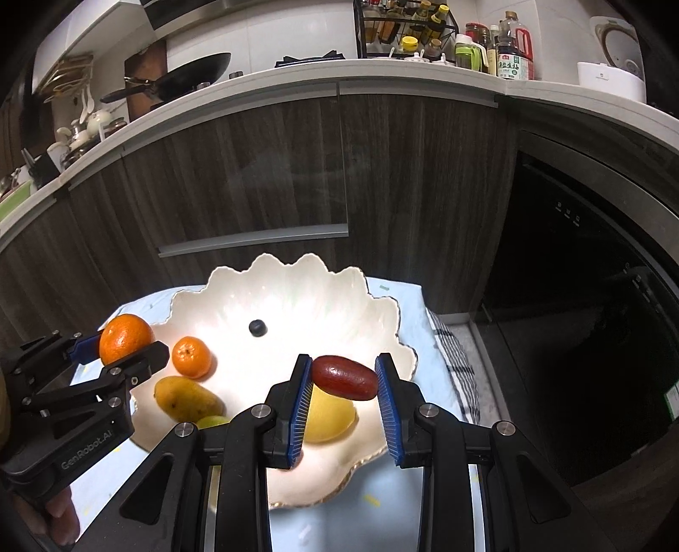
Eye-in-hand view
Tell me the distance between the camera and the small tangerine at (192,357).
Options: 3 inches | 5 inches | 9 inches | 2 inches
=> 9 inches
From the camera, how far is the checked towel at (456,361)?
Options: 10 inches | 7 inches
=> 10 inches
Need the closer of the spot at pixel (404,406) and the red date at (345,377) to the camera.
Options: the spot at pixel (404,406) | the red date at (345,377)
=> the spot at pixel (404,406)
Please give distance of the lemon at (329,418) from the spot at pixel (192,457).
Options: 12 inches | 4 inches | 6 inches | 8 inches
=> 6 inches
